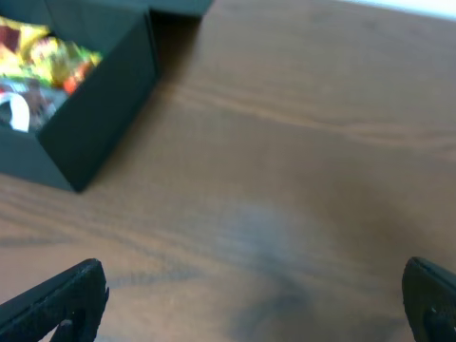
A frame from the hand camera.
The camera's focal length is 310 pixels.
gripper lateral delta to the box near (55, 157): 14.6 centimetres left
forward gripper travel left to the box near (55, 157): 13.8 centimetres
